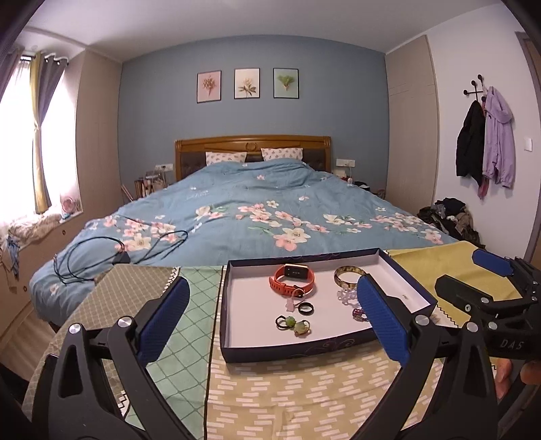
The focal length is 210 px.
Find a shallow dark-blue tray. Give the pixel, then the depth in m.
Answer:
(290, 352), 0.190 m

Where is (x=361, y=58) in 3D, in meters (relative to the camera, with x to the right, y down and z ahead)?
(1.161, -2.084, 1.944)

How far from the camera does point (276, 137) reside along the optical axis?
219.6 centimetres

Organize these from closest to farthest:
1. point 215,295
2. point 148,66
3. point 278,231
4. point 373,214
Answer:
point 215,295 → point 278,231 → point 373,214 → point 148,66

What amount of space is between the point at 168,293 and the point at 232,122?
7.912 ft

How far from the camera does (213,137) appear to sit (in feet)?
7.145

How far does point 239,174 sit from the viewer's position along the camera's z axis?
6.081ft

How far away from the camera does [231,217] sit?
74.1cm

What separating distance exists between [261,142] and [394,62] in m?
2.092

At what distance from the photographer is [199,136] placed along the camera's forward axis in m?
2.200

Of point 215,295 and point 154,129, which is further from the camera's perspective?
point 154,129

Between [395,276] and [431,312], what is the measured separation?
0.112 meters

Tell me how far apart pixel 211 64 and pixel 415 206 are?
288.1 centimetres

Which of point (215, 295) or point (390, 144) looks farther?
point (390, 144)

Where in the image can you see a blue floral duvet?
[257, 210]

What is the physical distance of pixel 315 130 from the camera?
2.258 metres

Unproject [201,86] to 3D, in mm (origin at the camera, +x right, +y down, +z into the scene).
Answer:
(-845, -1549, 2002)

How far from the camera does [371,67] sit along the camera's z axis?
198.0 cm

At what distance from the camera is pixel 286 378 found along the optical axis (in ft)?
0.565

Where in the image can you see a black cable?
[111, 247]
